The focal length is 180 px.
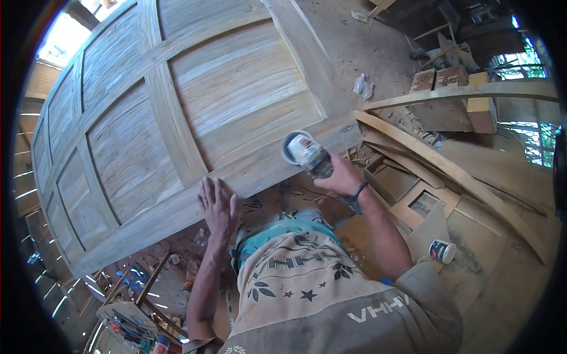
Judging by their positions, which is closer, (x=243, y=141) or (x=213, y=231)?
(x=213, y=231)

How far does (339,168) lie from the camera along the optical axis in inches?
16.33

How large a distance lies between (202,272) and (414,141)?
134.8 centimetres

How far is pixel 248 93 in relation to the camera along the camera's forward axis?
0.478 meters

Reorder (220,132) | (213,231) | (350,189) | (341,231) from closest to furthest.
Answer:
(350,189), (213,231), (220,132), (341,231)

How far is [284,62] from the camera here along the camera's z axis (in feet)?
1.590

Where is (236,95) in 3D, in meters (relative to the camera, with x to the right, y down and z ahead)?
(-0.158, -0.227, 0.471)

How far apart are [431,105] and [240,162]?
182.6 centimetres

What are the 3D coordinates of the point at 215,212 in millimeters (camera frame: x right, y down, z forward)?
(-202, 102, 443)

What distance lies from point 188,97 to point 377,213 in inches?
23.24

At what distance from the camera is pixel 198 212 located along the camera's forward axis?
1.609 feet

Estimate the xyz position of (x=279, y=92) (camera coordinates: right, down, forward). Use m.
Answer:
(-0.035, -0.242, 0.498)

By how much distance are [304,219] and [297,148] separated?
0.268 m

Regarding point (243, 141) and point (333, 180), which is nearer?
point (333, 180)

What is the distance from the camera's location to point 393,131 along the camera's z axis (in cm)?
122.8

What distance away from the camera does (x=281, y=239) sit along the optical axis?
15.56 inches

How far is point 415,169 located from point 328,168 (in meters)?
1.388

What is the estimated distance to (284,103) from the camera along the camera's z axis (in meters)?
0.508

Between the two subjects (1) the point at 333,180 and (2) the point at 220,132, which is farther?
(2) the point at 220,132

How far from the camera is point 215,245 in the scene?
0.410 meters

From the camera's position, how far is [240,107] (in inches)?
18.99

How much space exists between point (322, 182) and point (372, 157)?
140.0cm

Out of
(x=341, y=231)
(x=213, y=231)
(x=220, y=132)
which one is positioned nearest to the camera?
(x=213, y=231)
